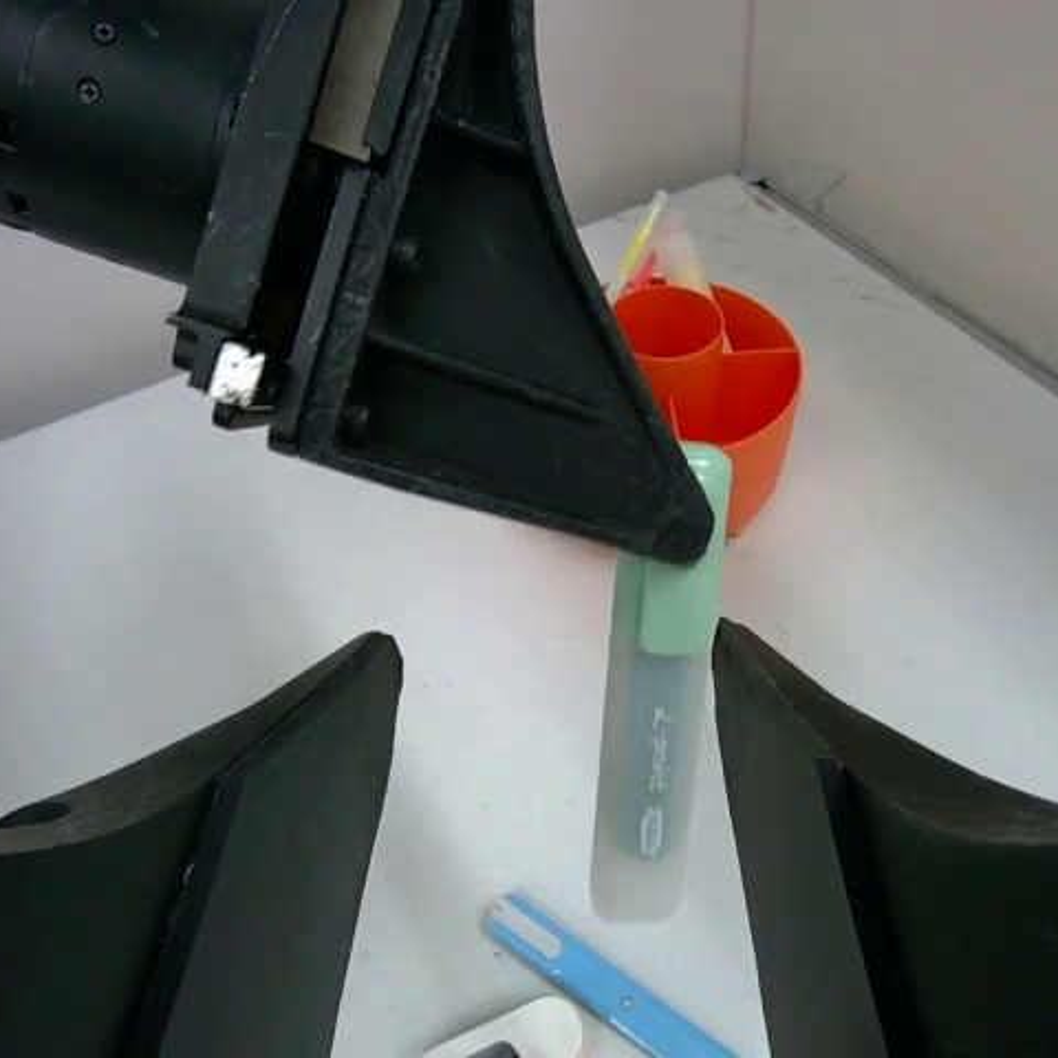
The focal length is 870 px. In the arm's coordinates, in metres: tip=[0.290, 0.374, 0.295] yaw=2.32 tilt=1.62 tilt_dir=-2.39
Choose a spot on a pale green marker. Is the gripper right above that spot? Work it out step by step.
Pale green marker: pixel (662, 605)
Where the gripper would land: (584, 1024)
Offset right in the picture ~ 0.021 m
Offset up in the picture ~ 0.027 m
Picture right, in the arm's axes = (cos(yaw), sin(yaw)) = (cos(2.32), sin(2.32)) = (-0.681, 0.732)
Picture up, in the arm's axes = (-sin(yaw), cos(yaw)) = (-0.732, -0.681)
Move = offset right * picture right + offset up * picture up = 0.021 * (-0.681, 0.732) + 0.027 * (-0.732, -0.681) = (-0.034, -0.003) m
Target = tip + move = (0.290, 0.374) + (-0.034, -0.003) = (0.256, 0.371) m
Length of the move = sqrt((-0.034)**2 + (-0.003)**2) = 0.034 m
Lined up (within 0.02 m)? 0.034 >= 0.02, so no
